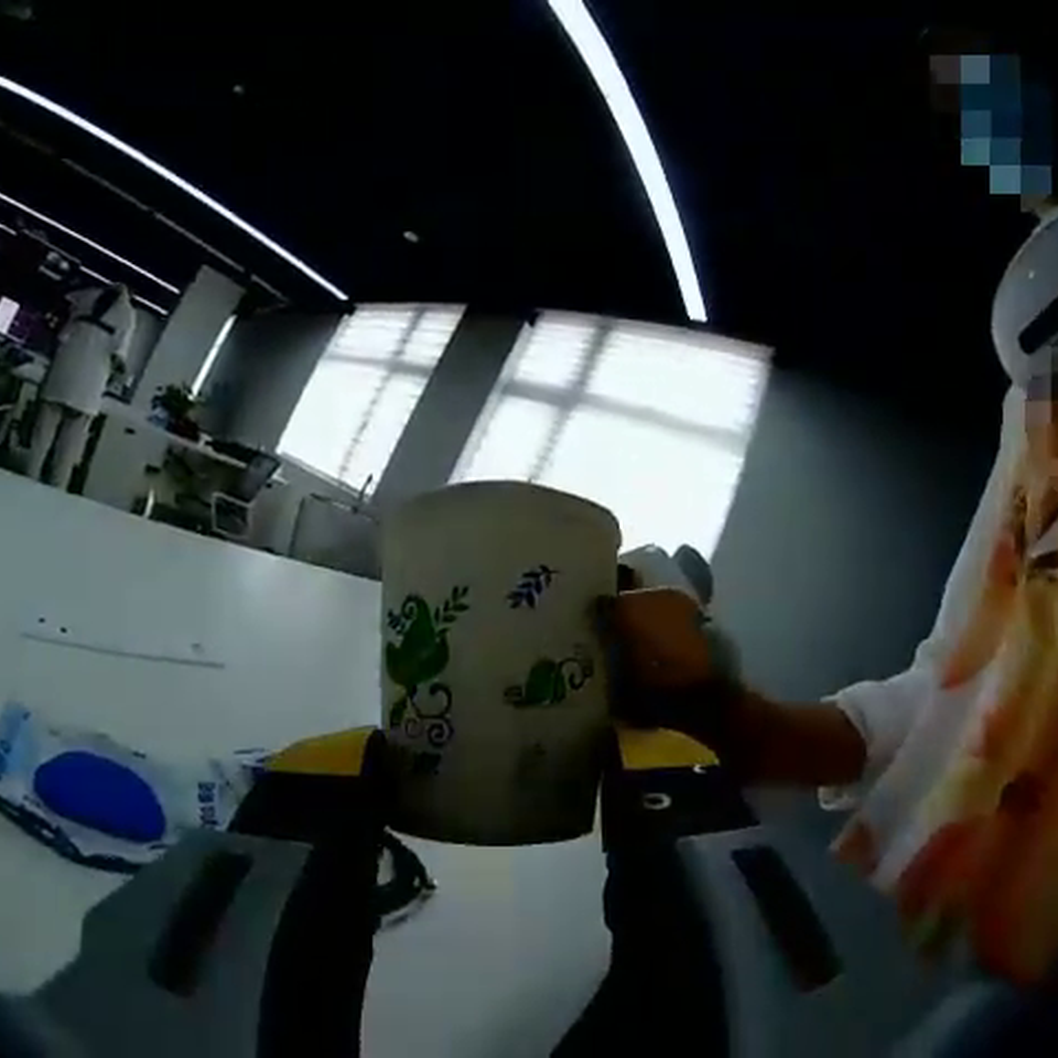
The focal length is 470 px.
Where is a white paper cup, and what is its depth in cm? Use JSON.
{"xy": [494, 567], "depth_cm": 9.5}
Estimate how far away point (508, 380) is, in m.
3.246
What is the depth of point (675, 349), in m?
2.637
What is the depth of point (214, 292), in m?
4.556
